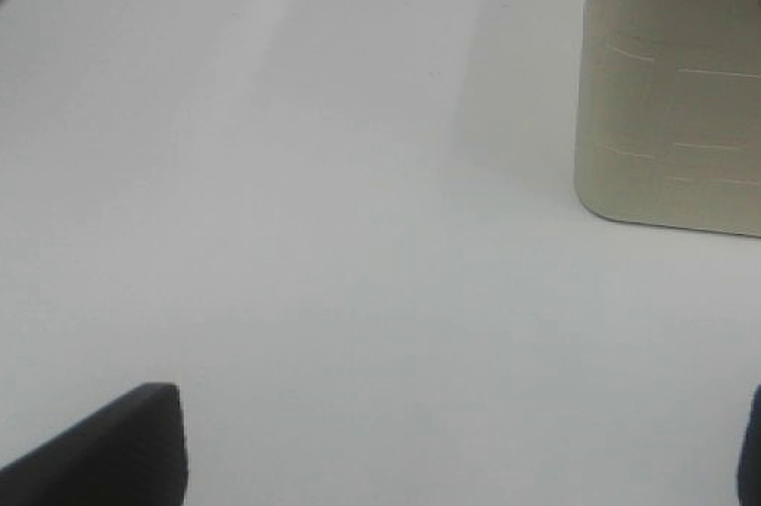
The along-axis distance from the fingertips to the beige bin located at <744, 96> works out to 26.9 cm.
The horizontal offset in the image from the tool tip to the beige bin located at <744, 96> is 14.6 cm to the right.
